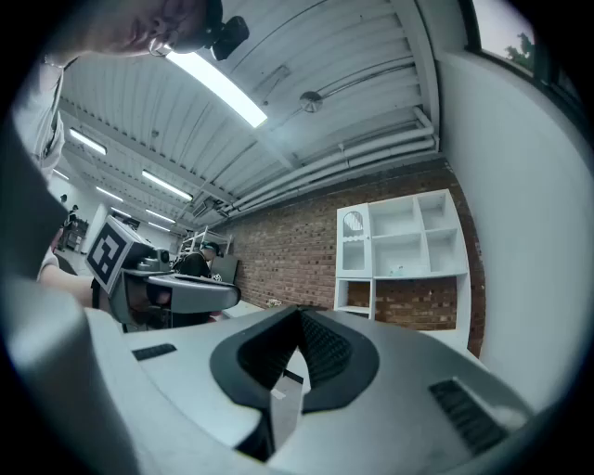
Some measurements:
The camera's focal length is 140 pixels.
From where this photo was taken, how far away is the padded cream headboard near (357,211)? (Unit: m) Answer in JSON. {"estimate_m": null}
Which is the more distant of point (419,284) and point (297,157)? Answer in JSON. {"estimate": "point (297,157)"}
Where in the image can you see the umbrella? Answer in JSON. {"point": null}
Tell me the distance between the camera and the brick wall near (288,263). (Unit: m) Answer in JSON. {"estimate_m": 1.90}
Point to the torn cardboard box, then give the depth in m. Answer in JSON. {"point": null, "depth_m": null}
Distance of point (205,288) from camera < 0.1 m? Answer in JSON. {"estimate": false}
